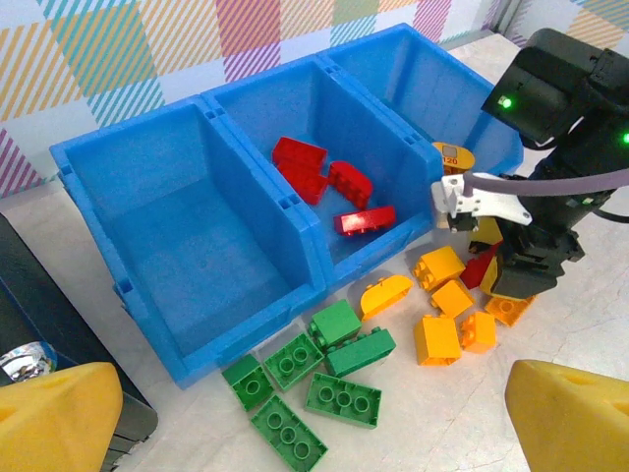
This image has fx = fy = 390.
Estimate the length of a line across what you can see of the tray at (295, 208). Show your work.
Real size ≈ 25.0 cm
Edge pixels: (249, 77), (351, 282)
Size in the image = √((351 - 249)² + (282 - 77)²) = 229 px
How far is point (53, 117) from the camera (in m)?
0.438
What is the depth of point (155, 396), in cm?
34.8
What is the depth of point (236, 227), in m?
0.450
